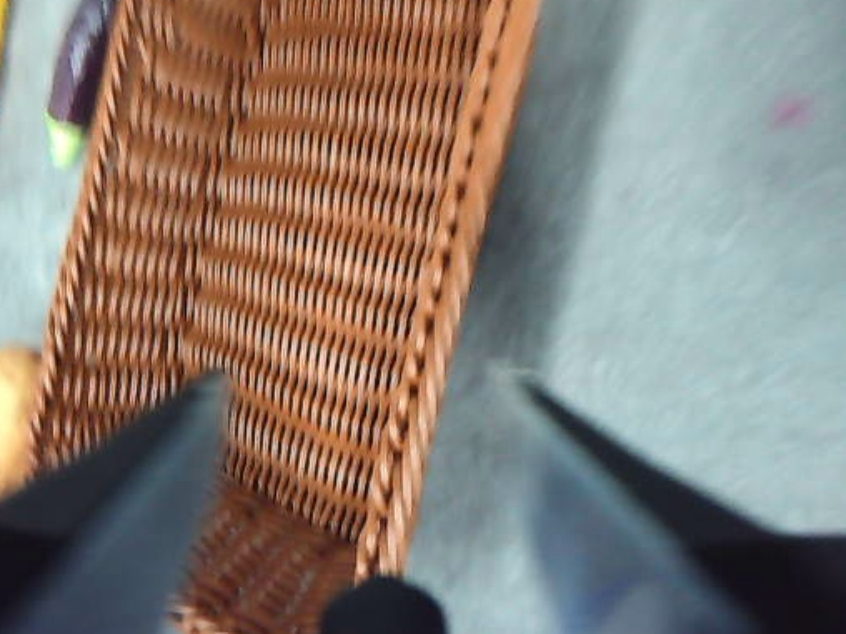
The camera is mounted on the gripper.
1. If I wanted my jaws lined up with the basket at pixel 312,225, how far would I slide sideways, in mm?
Left 27 millimeters
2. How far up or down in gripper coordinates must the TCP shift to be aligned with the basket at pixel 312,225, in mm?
Down 36 millimeters
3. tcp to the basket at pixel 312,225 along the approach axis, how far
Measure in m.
Roughly 0.189 meters
